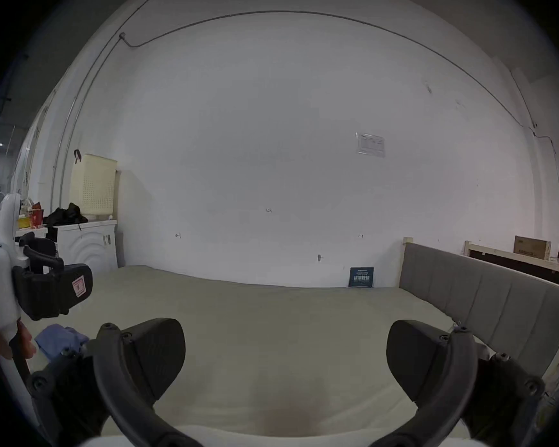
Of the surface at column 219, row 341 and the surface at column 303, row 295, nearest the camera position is the surface at column 219, row 341.
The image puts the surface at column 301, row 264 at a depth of 114.1 centimeters.
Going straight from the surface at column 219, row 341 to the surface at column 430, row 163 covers 175.6 centimeters.
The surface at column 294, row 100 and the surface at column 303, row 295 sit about 127.1 centimeters from each other.
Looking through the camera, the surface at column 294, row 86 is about 108.7 centimeters away.
